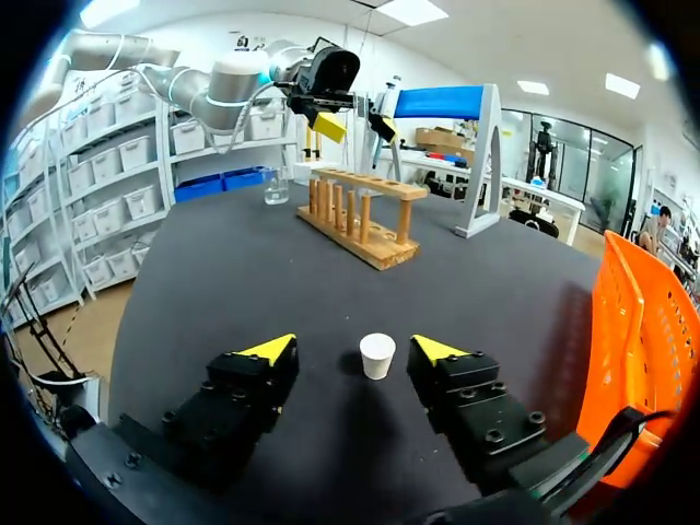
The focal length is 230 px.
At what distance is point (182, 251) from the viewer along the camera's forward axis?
292mm

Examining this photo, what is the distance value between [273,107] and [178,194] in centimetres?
99.4

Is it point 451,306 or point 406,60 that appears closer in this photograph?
point 451,306

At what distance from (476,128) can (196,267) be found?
218.66 inches

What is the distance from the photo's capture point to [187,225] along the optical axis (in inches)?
15.48

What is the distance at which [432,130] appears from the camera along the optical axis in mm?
2911

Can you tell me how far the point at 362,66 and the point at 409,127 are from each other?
4.032ft

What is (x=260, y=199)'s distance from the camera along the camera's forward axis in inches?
22.08

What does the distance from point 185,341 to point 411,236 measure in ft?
1.027

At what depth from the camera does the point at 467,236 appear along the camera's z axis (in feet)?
1.104

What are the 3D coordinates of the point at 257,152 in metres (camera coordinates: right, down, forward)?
(-1.009, -1.071, 2.076)

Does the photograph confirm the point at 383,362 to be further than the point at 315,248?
No

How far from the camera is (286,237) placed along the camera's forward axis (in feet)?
1.088

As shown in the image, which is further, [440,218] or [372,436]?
[440,218]

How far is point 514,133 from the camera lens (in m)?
4.136

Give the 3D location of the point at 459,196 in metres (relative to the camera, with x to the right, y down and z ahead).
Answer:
(1.629, -0.923, 3.238)

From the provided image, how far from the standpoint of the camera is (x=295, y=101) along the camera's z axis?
0.247 meters

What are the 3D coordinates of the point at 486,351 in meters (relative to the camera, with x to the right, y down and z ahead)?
(0.099, 0.072, 0.143)

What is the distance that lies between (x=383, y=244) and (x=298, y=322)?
14.8 cm

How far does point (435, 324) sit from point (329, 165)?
0.620 meters

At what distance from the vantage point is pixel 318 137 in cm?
200.2

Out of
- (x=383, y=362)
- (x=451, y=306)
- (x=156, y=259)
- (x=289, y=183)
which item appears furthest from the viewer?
(x=289, y=183)

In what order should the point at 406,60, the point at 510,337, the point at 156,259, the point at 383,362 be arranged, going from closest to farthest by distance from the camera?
the point at 383,362
the point at 510,337
the point at 156,259
the point at 406,60
